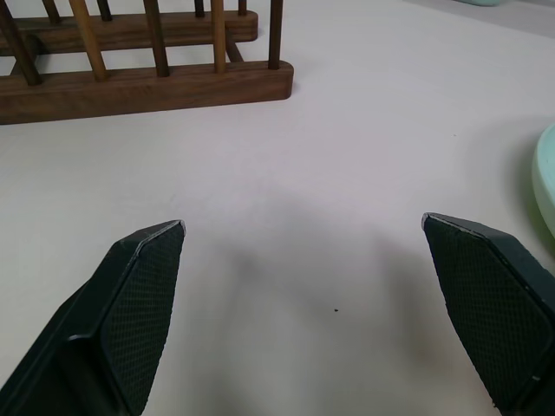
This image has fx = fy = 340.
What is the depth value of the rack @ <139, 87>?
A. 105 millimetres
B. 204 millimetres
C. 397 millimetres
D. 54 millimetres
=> B. 204 millimetres
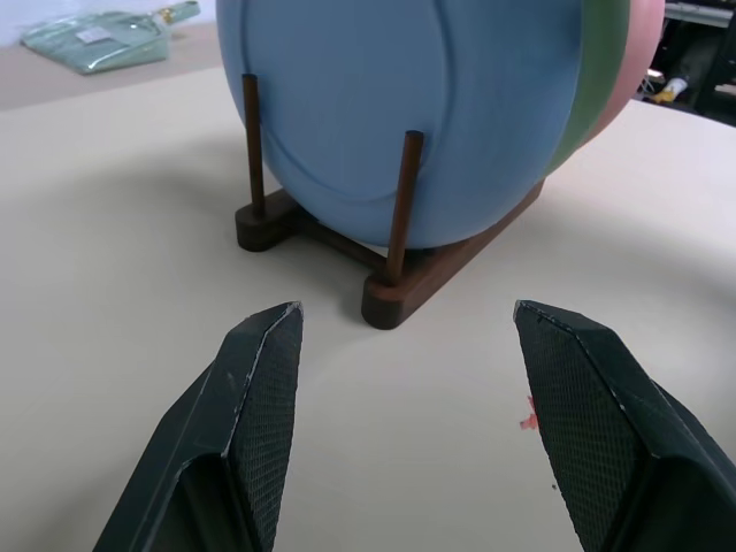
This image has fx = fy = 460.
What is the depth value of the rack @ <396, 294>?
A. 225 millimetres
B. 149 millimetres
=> A. 225 millimetres
